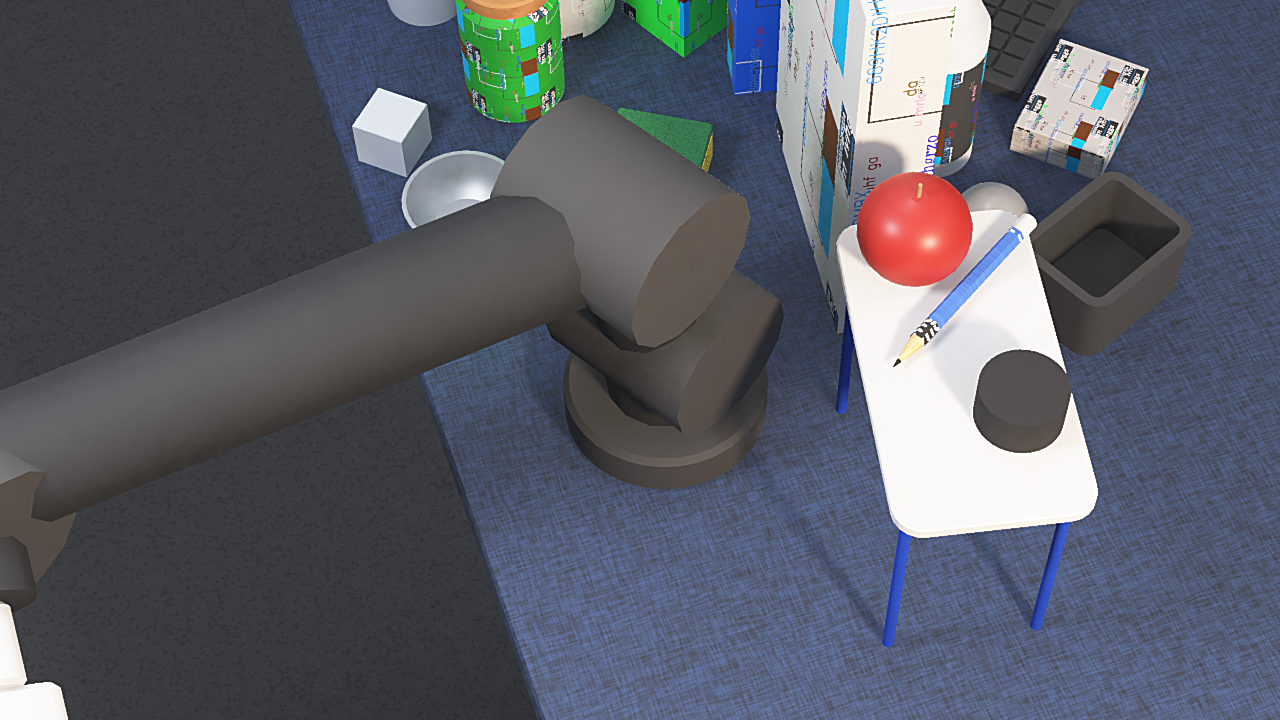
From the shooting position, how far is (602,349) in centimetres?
136.9

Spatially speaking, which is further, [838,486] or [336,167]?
[336,167]

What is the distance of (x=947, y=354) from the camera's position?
1.289 m

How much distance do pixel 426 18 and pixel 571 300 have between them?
0.495 m

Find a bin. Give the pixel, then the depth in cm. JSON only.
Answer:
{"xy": [1107, 260], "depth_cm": 153.6}

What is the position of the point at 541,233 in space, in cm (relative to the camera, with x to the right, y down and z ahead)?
(-5.4, -7.0, 122.6)

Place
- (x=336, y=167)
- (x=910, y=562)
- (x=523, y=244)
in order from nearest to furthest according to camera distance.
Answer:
(x=523, y=244) → (x=910, y=562) → (x=336, y=167)

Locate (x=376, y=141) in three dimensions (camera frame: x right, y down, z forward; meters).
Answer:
(-0.186, -0.154, 1.573)

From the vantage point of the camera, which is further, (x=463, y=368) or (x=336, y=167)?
(x=336, y=167)

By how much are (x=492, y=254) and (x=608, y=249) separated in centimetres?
6.4

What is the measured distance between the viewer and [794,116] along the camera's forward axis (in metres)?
1.530

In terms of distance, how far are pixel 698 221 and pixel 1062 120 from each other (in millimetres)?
457

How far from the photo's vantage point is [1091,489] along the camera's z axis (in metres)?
1.236

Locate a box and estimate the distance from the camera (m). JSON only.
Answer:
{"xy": [857, 108], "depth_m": 1.319}

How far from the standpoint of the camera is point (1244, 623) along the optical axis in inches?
54.28

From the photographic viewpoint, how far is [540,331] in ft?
4.969

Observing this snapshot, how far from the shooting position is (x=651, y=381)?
1352mm

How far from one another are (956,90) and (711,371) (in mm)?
298

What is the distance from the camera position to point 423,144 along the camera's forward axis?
1601 millimetres
